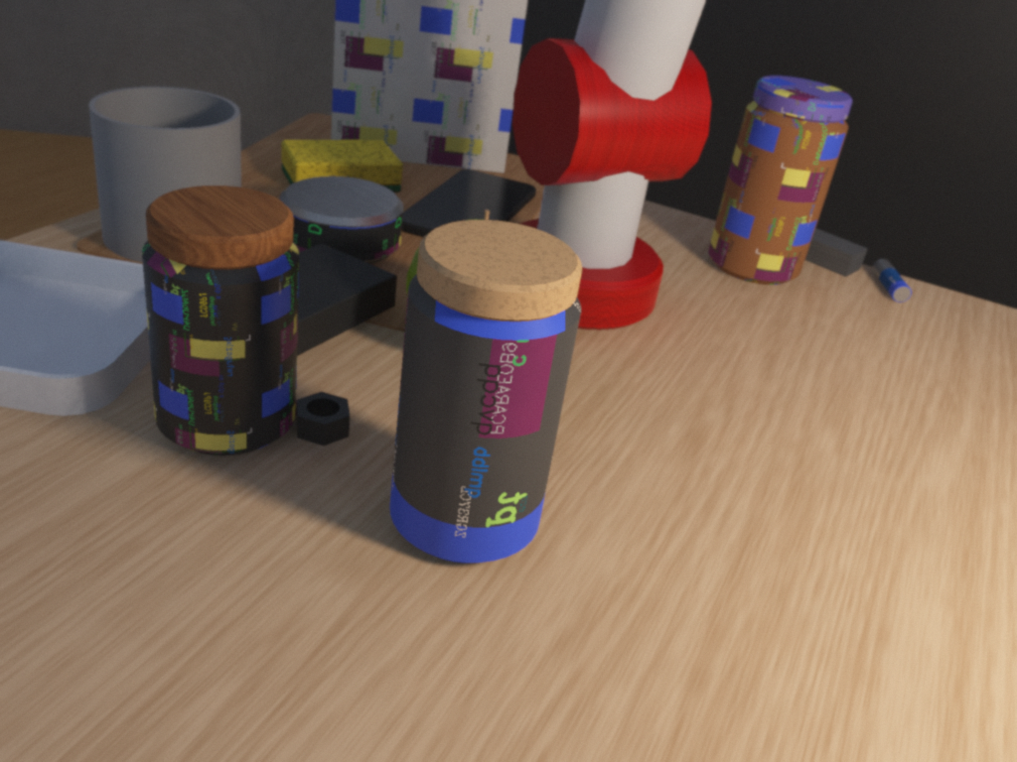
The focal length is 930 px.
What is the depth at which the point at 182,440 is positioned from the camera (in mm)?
436

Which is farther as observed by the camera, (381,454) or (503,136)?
(503,136)

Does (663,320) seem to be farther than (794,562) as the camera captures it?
Yes

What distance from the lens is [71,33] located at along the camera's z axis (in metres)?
2.98

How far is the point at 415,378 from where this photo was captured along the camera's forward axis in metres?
0.36

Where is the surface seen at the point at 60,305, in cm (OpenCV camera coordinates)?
(-26.0, -4.4, 53.8)

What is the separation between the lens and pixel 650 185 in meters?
1.16

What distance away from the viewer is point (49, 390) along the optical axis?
0.45 meters

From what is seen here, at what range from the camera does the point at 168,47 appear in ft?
9.97

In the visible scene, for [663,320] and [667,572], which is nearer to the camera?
[667,572]

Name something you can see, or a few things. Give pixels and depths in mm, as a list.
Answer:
- battery (891,281): 716 mm
- mug (158,154): 560 mm

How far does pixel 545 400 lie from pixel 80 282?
343mm

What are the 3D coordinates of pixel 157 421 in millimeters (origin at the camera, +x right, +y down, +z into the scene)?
(-168, 19, 446)

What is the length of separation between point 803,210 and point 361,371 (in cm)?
35.2

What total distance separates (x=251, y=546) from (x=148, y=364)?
158 mm

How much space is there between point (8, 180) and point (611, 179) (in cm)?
273.6

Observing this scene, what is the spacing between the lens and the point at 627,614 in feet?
1.28

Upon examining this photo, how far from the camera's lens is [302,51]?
3.09 m
